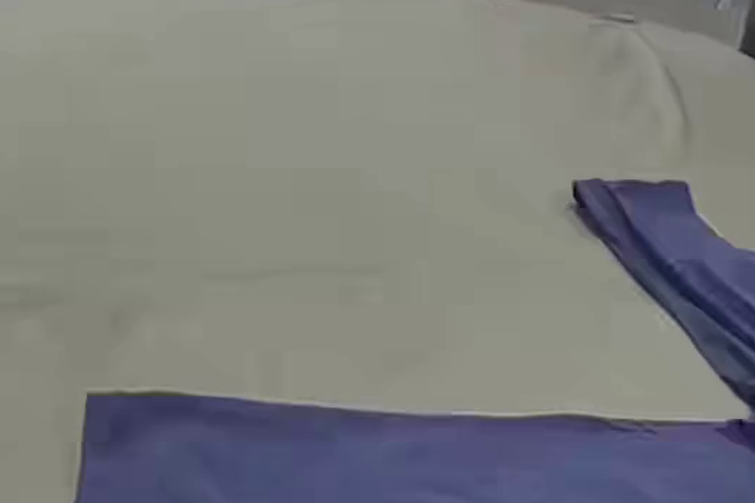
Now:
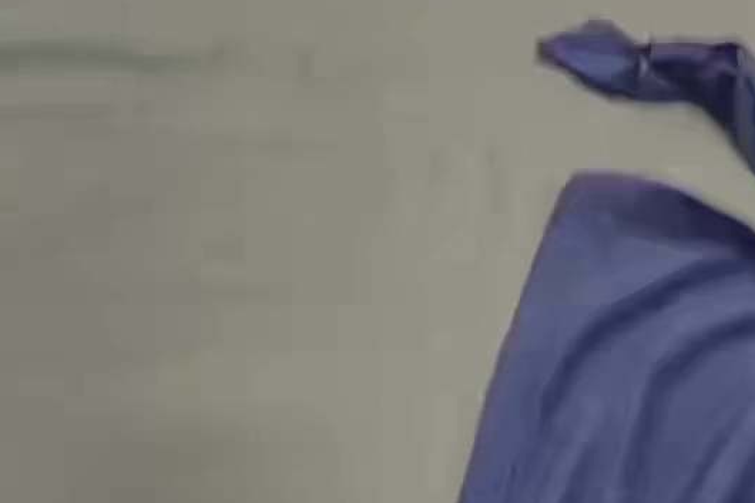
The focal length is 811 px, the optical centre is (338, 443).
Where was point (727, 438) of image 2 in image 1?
out of view
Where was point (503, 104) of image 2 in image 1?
[256, 329]
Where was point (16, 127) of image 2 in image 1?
out of view
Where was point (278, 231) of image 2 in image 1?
out of view
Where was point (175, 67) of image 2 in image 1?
out of view
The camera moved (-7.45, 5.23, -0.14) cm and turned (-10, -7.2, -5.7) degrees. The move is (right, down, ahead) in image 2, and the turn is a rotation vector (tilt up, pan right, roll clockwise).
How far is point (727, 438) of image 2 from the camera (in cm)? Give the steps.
Match in image 1: out of view, so can't triangulate
Estimated depth ~ 29.3 cm
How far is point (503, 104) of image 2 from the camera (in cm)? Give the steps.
Match in image 1: (256, 329)
Lens distortion: too large to triangulate
Estimated depth ~ 43.3 cm
